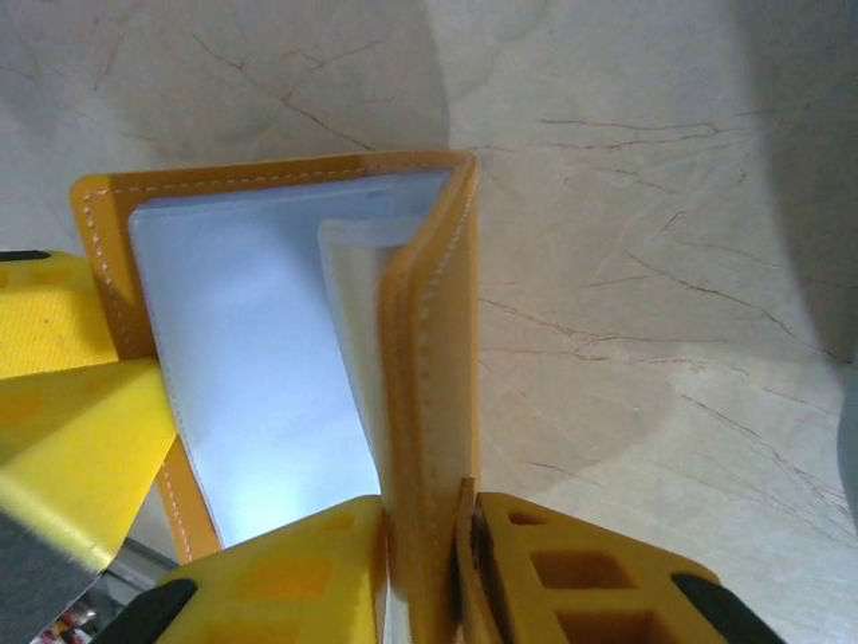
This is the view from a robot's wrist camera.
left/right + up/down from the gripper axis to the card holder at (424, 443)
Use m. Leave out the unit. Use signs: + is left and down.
(+0.001, -0.027)

